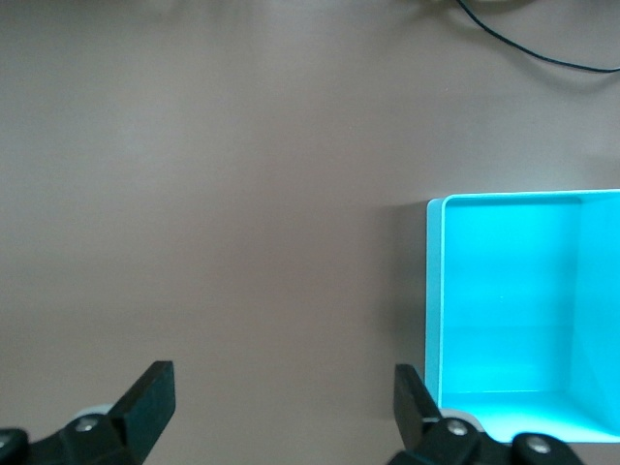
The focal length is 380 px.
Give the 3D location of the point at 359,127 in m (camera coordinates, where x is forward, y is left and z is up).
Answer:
(0.530, -0.067, 0.151)

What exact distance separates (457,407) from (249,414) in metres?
0.32

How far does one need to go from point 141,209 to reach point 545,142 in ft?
1.94

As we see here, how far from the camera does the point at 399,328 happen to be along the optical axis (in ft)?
1.86

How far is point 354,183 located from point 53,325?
51.2 centimetres

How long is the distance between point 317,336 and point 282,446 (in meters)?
0.19

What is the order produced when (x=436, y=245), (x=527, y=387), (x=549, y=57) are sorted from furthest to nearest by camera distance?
(x=527, y=387) → (x=549, y=57) → (x=436, y=245)

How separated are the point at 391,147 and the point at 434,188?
85 mm

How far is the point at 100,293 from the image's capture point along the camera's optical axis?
570mm

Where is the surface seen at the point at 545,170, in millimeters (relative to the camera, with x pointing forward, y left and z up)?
(532, -334, 90)

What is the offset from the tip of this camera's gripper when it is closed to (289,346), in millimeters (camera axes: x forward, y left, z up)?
(409, 25, -112)

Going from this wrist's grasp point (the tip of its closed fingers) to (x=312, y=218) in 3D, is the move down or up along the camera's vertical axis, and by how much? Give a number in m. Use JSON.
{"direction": "up", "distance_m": 0.082}

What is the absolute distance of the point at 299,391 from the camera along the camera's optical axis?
582mm

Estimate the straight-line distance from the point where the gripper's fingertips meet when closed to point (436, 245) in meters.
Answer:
0.36

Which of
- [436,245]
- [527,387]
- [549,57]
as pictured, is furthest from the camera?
[527,387]

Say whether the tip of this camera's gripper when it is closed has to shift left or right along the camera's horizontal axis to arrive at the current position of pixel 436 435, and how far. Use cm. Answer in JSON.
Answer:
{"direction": "right", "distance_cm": 4.5}

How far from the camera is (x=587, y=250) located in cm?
53.5

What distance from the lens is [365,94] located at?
0.53 metres

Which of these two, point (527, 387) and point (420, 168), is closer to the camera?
point (420, 168)

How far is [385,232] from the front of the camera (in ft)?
1.80

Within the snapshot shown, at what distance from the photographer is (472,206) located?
0.54 meters

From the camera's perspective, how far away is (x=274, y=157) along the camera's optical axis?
0.54 metres

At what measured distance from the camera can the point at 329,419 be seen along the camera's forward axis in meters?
0.59

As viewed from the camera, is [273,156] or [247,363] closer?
[273,156]

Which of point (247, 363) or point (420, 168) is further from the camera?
point (247, 363)

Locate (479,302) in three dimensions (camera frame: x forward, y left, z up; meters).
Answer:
(0.558, -0.249, -0.103)

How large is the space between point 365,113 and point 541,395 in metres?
0.50
